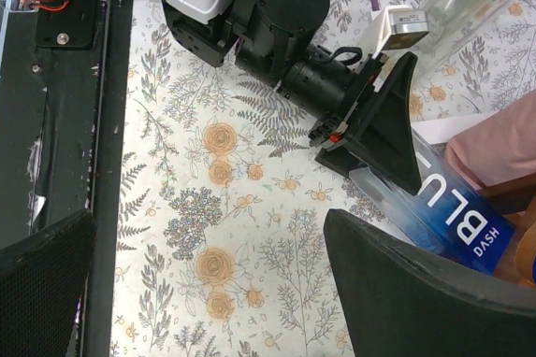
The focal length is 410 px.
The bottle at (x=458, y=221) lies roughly 316 millimetres from the fingertips.
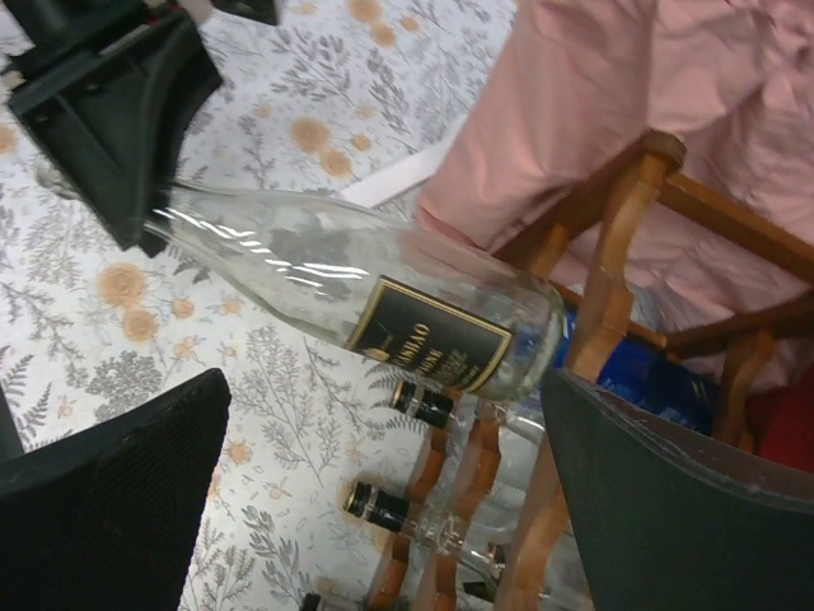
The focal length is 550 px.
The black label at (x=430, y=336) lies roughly 153 millimetres from the fingertips.
